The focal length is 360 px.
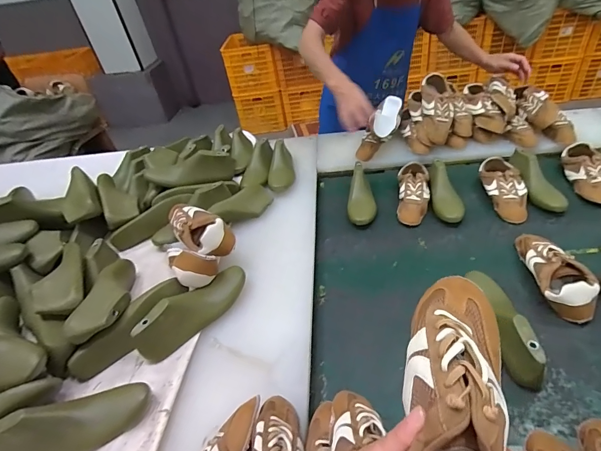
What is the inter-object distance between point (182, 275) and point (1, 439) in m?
0.358

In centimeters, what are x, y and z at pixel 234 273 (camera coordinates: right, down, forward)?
(-14.4, 10.7, 80.1)

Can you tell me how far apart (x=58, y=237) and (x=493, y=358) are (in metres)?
1.012

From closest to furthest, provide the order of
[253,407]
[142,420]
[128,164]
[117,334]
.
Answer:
[253,407], [142,420], [117,334], [128,164]

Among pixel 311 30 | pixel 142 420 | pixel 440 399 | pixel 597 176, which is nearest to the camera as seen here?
pixel 440 399

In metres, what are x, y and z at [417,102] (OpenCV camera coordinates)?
(0.402, -0.419, 1.196)

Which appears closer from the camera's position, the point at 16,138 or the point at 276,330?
the point at 276,330

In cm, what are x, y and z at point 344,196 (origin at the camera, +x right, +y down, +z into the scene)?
(14.1, -9.0, 110.6)

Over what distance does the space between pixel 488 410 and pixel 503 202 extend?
835 mm

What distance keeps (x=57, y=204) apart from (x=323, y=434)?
90.1 cm

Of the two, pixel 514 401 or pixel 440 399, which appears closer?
pixel 440 399

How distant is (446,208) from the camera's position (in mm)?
930

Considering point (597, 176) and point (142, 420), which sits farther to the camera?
point (597, 176)

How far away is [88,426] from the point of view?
0.593 meters

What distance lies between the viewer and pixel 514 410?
57.9cm

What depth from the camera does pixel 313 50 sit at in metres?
1.040

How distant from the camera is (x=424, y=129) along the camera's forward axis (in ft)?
3.744

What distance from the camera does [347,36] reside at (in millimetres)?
1225

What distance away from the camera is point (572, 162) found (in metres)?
1.008

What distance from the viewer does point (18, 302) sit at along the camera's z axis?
0.810 meters

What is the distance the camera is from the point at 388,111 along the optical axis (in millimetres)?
1218

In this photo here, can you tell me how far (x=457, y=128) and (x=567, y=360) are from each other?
771 millimetres

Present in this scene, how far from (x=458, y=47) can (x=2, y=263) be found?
1.546 m
